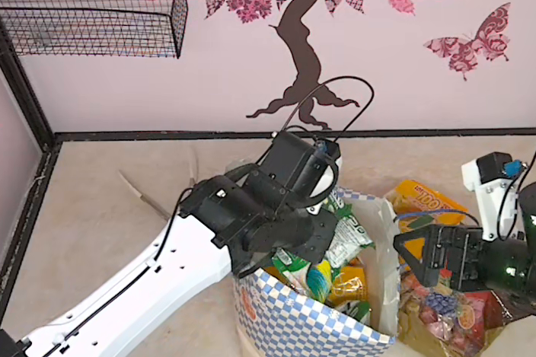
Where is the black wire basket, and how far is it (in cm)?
(48, 12), 124.1 cm
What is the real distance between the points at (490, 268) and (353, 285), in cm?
38.8
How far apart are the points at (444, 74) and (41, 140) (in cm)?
89.9
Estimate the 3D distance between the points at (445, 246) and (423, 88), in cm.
62.4
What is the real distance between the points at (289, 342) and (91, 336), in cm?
37.9
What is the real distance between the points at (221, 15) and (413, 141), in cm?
49.5
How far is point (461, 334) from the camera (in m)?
0.878
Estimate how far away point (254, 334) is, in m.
0.817
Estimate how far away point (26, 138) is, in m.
1.223
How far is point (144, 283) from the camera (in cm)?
47.4
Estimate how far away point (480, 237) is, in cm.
57.1
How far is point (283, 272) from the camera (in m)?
0.746
